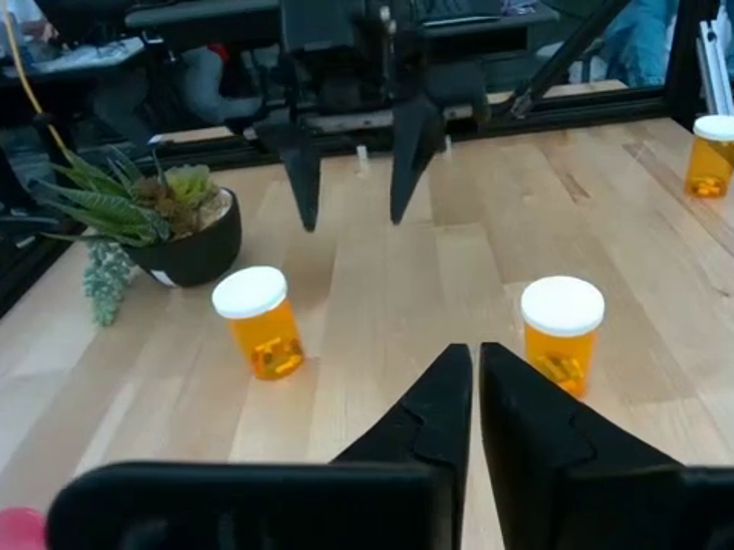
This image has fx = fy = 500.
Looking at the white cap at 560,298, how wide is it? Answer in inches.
1.7 inches.
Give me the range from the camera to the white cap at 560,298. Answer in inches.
10.8 inches.
